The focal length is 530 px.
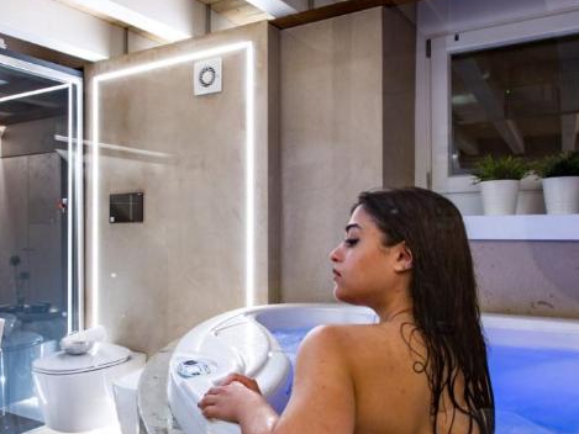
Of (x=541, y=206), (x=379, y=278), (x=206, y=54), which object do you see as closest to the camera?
(x=379, y=278)

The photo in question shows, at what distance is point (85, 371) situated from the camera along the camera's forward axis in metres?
2.19

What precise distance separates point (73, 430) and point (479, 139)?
2.15m

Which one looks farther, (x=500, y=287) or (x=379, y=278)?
(x=500, y=287)

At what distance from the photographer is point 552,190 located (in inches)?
82.8

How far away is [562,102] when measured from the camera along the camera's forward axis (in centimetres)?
223

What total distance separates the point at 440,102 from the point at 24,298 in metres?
2.24

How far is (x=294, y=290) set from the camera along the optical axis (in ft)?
8.21

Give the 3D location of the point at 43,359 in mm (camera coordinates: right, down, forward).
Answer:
(-1111, 641, 2231)

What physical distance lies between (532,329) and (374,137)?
37.9 inches

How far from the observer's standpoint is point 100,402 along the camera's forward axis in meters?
2.25

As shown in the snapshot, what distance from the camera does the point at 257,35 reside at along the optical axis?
2.49 m

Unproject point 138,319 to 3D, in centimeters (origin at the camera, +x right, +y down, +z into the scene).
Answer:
(-81, 55, 270)

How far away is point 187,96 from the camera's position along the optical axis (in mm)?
2612

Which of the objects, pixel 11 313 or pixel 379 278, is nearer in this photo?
pixel 379 278

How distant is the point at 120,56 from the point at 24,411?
6.30 ft

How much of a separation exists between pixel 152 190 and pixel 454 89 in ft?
4.93

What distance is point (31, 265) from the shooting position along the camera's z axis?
8.73ft

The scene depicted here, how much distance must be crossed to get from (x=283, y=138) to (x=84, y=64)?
4.21 ft

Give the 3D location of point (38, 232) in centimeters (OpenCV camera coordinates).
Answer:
(-137, 8, 271)

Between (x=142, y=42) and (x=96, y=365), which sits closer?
(x=96, y=365)

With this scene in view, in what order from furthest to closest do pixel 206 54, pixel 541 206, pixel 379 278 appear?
pixel 206 54, pixel 541 206, pixel 379 278

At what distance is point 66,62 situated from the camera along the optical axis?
9.43 ft
